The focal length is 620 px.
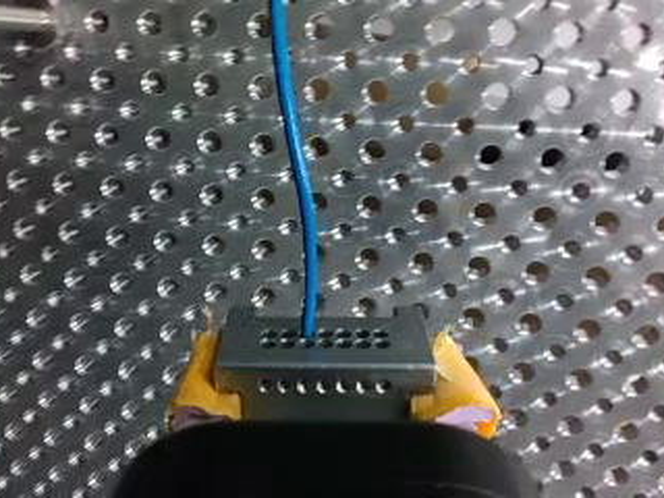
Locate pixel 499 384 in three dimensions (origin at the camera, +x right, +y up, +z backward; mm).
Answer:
(64, -52, -241)

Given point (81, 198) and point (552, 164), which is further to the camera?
point (81, 198)

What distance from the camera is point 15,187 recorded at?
0.816ft

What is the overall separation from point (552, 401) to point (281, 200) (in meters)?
0.129

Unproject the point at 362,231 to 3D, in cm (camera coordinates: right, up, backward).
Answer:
(1.1, 0.7, -23.1)

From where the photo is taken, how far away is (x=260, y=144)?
23.0cm

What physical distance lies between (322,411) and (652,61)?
0.510 ft

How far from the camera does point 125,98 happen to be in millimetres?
230

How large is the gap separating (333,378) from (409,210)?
11.3cm

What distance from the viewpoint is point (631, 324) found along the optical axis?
0.742 ft

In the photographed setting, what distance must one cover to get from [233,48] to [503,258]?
12.1 cm

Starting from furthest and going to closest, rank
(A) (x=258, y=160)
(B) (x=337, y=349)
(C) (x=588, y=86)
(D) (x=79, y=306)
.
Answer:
(D) (x=79, y=306), (A) (x=258, y=160), (C) (x=588, y=86), (B) (x=337, y=349)

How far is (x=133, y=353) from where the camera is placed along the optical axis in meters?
0.263

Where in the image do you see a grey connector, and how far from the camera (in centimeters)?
(326, 357), 12.5 centimeters

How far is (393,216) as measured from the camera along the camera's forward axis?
0.228m

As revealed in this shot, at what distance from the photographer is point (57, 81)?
23.4 cm

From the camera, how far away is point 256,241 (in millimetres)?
239

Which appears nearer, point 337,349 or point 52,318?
point 337,349
